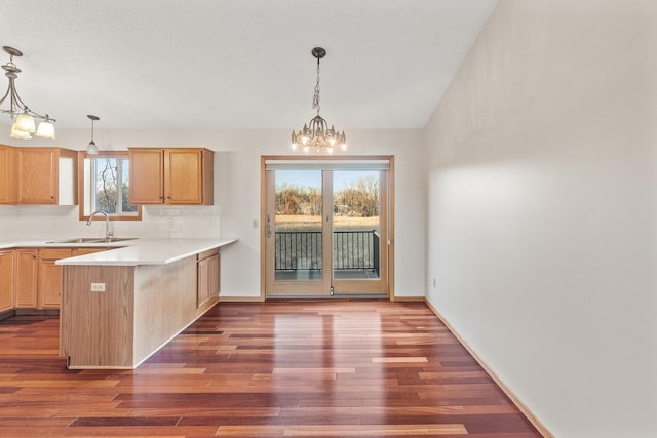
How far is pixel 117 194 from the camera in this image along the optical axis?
466cm

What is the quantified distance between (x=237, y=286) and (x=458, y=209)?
3.19m

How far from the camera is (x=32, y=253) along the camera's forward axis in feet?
12.7

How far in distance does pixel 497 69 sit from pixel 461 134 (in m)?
0.79

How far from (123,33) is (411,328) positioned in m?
3.93

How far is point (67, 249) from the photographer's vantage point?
12.8 ft

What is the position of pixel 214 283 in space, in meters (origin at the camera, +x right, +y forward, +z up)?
(-1.58, 4.40, -0.89)

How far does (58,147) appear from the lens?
4414mm

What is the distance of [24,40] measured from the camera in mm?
2809

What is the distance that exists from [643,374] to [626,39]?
4.36 feet

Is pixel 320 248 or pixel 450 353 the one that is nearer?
pixel 450 353

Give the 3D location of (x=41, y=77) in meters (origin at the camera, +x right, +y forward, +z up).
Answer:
(-3.09, 3.42, 1.52)

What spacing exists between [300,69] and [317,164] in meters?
1.62

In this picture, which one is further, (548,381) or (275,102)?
(275,102)

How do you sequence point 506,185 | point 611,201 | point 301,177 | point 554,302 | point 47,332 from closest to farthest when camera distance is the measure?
point 611,201 < point 554,302 < point 506,185 < point 47,332 < point 301,177

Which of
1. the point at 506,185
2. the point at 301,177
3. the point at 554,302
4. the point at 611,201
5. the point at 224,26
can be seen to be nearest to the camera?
the point at 611,201

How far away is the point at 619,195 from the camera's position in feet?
4.33

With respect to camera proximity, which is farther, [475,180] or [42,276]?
[42,276]

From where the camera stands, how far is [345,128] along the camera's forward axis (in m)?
4.58

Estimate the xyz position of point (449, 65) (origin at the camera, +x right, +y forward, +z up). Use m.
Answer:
(1.20, 3.16, 1.53)

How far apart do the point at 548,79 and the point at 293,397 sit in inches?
99.8

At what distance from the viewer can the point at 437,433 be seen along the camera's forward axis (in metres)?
1.84

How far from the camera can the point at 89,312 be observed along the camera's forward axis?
2.62 m
